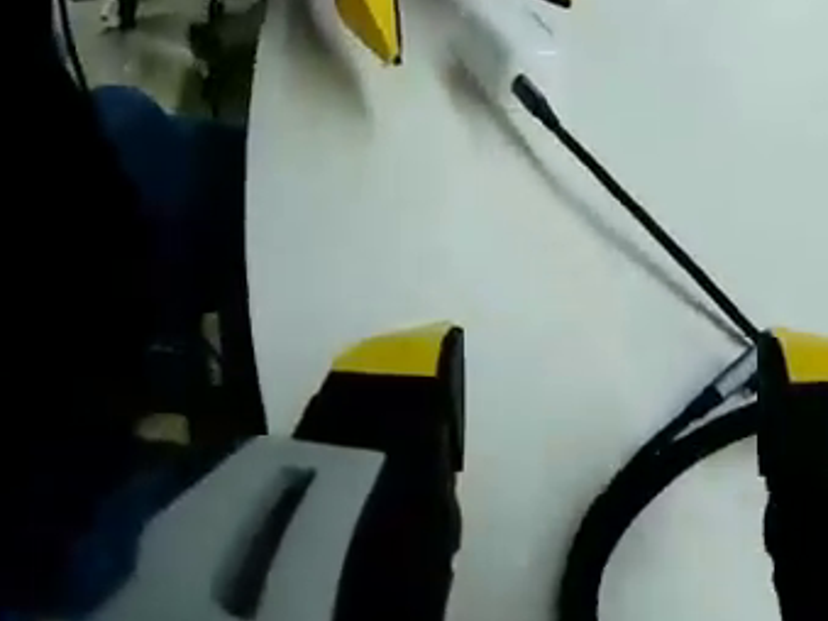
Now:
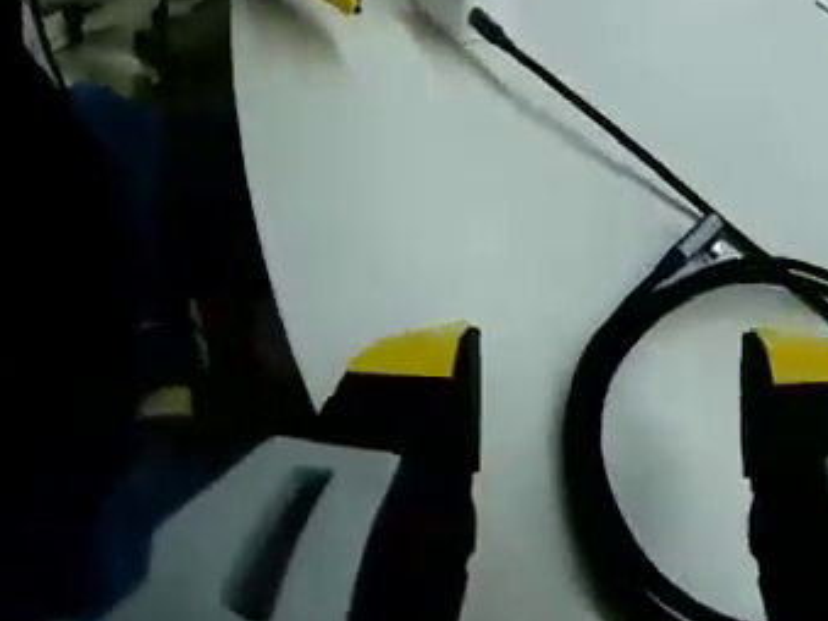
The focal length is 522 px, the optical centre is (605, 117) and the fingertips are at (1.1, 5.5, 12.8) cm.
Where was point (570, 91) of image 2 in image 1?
[611, 181]
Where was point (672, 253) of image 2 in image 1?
[708, 391]
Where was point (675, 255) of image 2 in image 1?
[711, 394]
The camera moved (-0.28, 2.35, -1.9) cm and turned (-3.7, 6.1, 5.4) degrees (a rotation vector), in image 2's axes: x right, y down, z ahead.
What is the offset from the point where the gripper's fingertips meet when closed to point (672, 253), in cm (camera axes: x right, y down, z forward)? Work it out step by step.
Match in image 1: (708, 391)
Lens distortion: too large to triangulate
Estimated depth ≈ 18.0 cm
Right of the camera = (x − centre x) × depth ÷ focal length = (672 − 605) × 18.0 ÷ 522 = 2.3 cm
Down from the camera = (y − centre y) × depth ÷ focal length = (253 − 117) × 18.0 ÷ 522 = 4.7 cm
From the fingertips = (right, down, depth) − fingertips = (2.3, 4.7, 18.0) − (1.1, 5.5, 12.8) = (1.2, -0.8, 5.2) cm
Between the fingers? no
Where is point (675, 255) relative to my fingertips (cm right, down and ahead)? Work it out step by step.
Match in image 1: (711, 394)
Lens distortion: too large to triangulate
Estimated depth ≈ 17.9 cm
Right of the camera ≈ 2.5 cm
Down from the camera ≈ 4.9 cm
From the fingertips = (right, down, depth) − fingertips = (2.5, 4.9, 17.9) − (1.1, 5.5, 12.8) = (1.4, -0.6, 5.1) cm
Between the fingers? no
